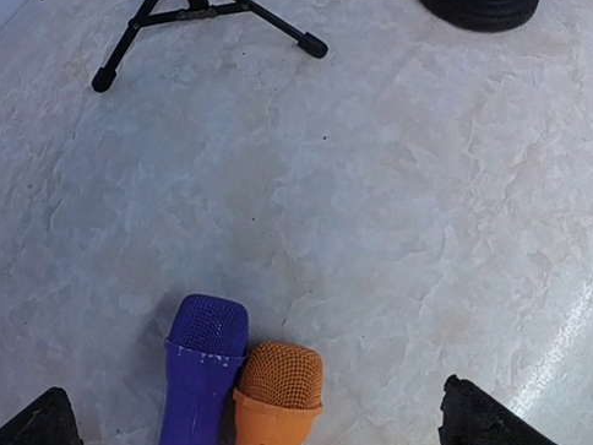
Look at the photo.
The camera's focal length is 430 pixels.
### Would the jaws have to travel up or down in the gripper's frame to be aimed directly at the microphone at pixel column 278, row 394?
Down.

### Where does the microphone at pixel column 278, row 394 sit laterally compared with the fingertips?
Right: 1.2 centimeters.

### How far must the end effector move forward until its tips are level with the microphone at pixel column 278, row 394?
7.8 centimeters.

